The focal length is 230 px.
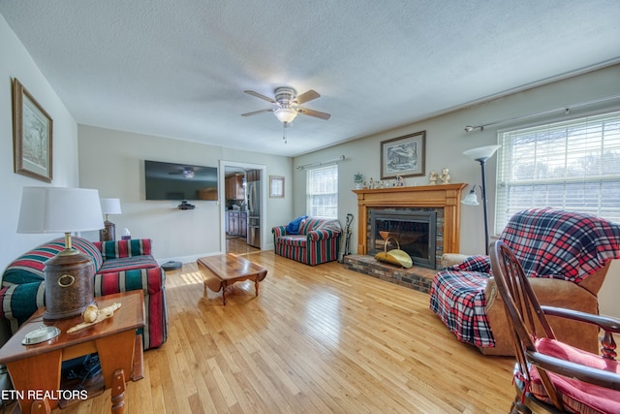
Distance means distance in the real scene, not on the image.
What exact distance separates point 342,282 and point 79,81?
12.4ft

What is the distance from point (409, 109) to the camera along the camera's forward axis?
3018 mm

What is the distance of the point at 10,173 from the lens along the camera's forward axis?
1529mm

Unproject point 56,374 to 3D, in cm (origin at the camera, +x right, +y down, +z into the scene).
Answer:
(-110, 73, 100)

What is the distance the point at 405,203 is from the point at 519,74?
1.89 m

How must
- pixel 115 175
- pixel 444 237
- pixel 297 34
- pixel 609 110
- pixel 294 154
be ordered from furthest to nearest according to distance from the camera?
pixel 294 154 → pixel 115 175 → pixel 444 237 → pixel 609 110 → pixel 297 34

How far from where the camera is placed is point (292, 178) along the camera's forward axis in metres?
6.02

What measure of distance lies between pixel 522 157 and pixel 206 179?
4.91m

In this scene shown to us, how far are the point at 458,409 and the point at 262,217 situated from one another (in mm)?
4790

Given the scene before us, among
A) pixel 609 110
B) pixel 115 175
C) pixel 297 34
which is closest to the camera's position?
pixel 297 34

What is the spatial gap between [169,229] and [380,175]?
400 centimetres

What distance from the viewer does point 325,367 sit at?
161 cm

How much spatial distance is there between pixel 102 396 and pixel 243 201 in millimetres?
6235

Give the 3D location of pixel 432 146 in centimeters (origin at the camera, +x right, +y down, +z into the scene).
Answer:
(177, -87, 333)

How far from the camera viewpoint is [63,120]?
9.31 feet

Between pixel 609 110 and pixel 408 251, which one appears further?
pixel 408 251

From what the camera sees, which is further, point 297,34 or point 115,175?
point 115,175

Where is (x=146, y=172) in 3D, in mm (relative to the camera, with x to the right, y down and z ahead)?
(-2844, -608, 4020)

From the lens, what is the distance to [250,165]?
525 cm

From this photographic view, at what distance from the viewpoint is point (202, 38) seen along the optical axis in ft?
5.63

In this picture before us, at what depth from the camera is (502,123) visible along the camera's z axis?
268cm

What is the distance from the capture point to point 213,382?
1.49 m
